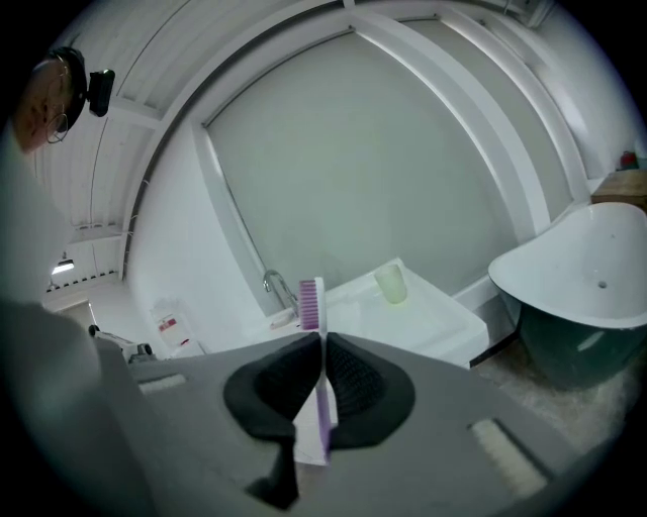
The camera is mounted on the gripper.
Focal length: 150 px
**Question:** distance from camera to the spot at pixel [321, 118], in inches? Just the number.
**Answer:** 28.5

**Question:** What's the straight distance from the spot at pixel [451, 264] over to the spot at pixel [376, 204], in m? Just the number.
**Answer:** 0.525

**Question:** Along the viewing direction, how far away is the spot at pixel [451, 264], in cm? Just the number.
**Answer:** 69.3

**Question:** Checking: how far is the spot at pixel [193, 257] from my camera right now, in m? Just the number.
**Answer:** 0.915

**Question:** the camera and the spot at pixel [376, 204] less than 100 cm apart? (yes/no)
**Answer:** Yes

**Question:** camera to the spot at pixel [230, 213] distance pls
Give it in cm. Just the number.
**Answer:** 90.7

